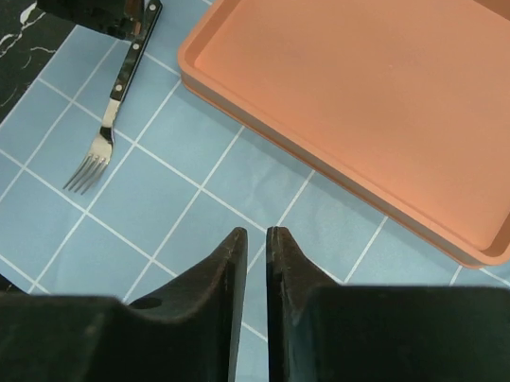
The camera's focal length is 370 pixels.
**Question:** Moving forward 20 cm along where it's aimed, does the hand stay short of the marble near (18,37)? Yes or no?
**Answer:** Yes.

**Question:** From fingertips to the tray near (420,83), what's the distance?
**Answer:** About 27.9 cm.

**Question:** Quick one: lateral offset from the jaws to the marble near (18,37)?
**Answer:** Left 26.0 cm.

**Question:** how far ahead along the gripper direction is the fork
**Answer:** About 17.9 cm.

